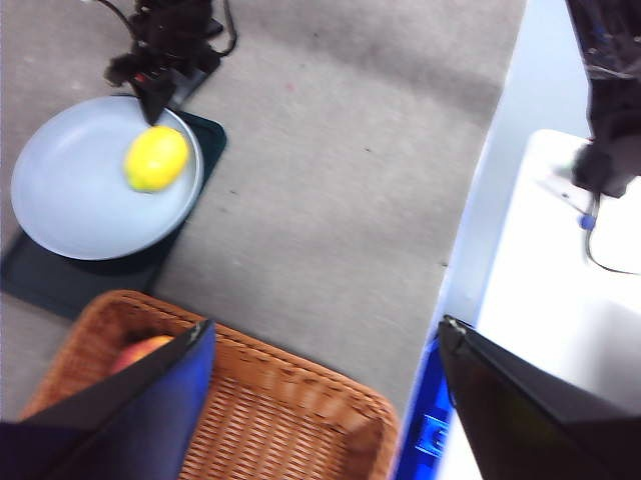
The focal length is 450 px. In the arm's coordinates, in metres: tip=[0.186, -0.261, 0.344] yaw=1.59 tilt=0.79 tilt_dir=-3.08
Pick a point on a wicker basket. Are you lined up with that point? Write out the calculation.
Wicker basket: at (271, 410)
Where the gripper would land if lowered vertically: (348, 419)
Error right in the image ≈ -0.009 m
Error up in the image ≈ -0.018 m
Image right, in the arm's axes = (cos(yaw), sin(yaw)) = (cos(1.59), sin(1.59)) = (-0.019, 1.000)
Image up, in the arm's axes = (-sin(yaw), cos(yaw)) = (-1.000, -0.019)
Move = error right · image right + error up · image up = -0.009 · (-0.019, 1.000) + (-0.018) · (-1.000, -0.019) = (0.018, -0.009) m
Goal = tip + move = (0.186, -0.261) + (0.018, -0.009) = (0.204, -0.270) m
Distance to move = √(0.018² + (-0.009)²) = 0.02012 m
Lined up (within 0.02 m)? 0.02012 ≥ 0.02, so no
